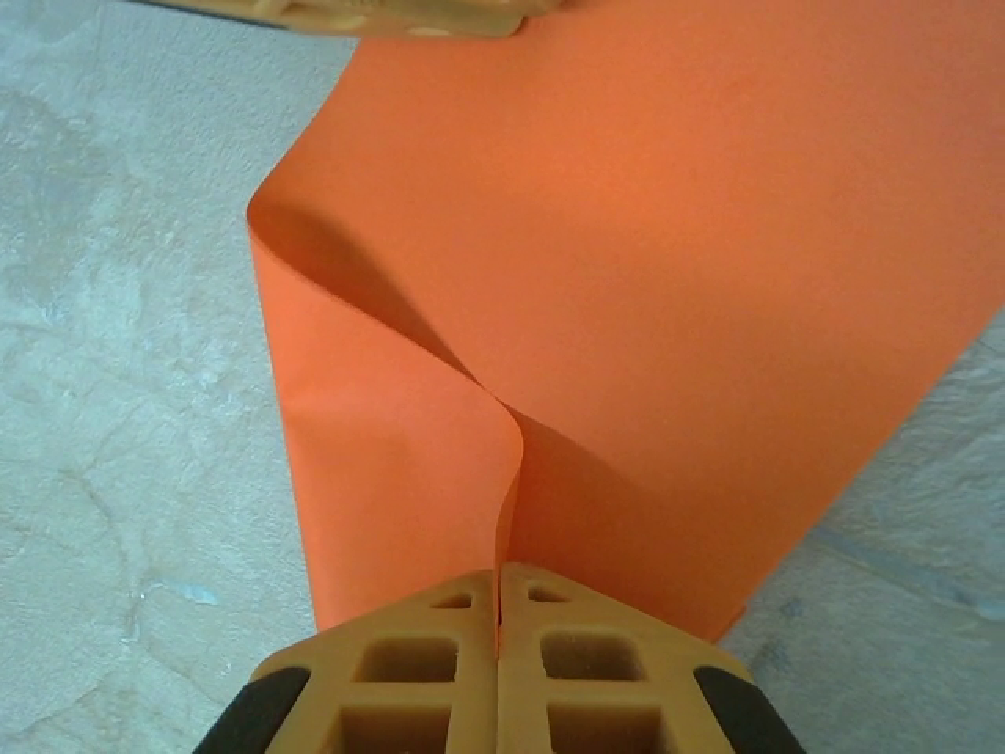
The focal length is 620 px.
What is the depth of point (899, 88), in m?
0.072
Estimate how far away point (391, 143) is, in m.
0.098
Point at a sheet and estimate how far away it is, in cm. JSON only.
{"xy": [707, 236], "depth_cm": 8.0}
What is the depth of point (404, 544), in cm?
9.9
